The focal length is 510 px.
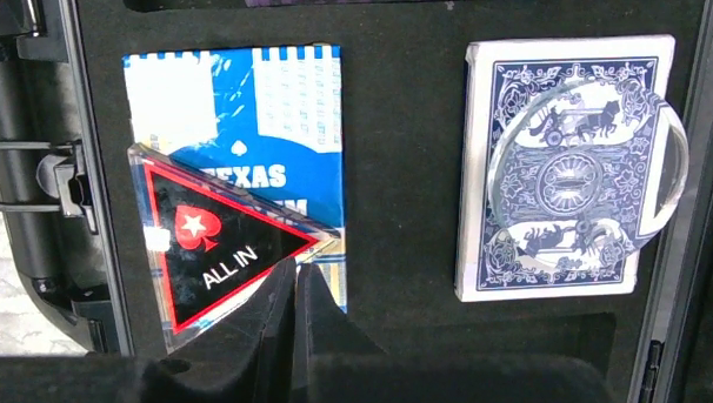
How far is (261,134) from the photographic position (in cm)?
15.7

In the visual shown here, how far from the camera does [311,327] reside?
0.092 metres

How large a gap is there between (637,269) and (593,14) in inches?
3.61

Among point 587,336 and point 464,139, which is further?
point 587,336

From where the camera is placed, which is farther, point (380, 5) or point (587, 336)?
point (587, 336)

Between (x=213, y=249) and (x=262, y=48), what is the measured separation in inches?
2.51

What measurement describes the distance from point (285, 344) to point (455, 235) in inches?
4.18

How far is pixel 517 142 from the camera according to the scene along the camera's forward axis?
0.167 meters

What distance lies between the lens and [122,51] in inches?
5.96

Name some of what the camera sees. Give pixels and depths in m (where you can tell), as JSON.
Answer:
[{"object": "clear disc", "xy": [584, 167]}, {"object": "blue box", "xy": [273, 115], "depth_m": 0.155}, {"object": "blue-backed deck", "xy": [561, 56], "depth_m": 0.165}, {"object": "red-bordered triangle", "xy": [208, 250], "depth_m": 0.159}]

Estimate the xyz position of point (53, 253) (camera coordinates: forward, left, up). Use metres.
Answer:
(0.202, 0.126, -0.022)

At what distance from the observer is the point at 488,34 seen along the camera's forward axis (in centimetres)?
16.5

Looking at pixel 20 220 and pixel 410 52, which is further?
pixel 20 220

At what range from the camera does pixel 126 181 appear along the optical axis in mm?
164

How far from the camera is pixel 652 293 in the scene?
198 millimetres

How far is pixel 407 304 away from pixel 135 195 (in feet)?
0.337

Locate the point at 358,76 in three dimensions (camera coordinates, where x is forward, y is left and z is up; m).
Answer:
(0.163, 0.000, 0.040)

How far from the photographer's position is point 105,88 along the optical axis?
154 millimetres
